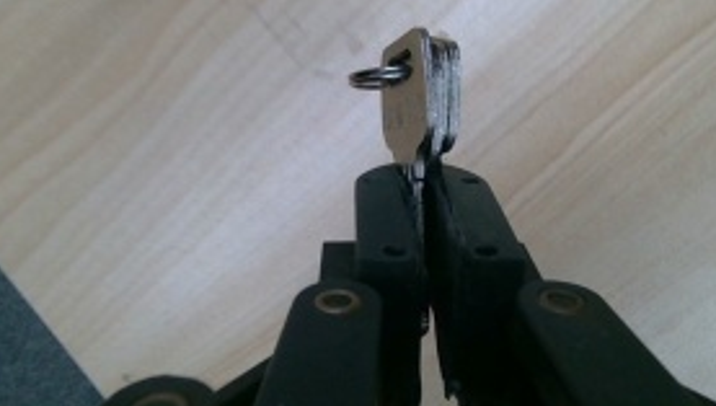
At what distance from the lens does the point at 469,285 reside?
0.079m

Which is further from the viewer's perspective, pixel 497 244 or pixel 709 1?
pixel 709 1

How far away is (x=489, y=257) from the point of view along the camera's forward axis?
0.258 ft

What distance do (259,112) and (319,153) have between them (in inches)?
1.11

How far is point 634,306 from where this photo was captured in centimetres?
20.4

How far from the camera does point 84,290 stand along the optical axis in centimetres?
22.5

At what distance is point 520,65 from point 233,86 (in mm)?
109

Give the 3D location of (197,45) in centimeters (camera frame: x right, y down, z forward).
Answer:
(-6.3, -6.2, 21.8)

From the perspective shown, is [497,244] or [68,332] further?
[68,332]

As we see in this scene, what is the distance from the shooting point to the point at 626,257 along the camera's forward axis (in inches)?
8.03

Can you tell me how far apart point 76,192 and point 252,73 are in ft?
0.281

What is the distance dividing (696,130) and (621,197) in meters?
0.036

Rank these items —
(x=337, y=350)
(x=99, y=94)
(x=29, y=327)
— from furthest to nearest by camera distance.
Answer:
1. (x=29, y=327)
2. (x=99, y=94)
3. (x=337, y=350)

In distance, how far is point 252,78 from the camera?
8.50 inches

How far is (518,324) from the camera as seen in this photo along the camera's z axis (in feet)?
0.244

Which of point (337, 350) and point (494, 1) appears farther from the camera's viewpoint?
point (494, 1)

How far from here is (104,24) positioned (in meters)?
0.221

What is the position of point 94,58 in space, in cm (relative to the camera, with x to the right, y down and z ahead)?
(-10.6, -5.8, 22.2)

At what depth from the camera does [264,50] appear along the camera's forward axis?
21.5 centimetres

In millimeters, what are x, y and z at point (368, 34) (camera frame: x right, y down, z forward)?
(4, -64, 210)

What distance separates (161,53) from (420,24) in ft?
0.334

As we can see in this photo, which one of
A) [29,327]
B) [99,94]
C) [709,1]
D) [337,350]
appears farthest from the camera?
[29,327]

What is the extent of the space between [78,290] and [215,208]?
6.6 centimetres
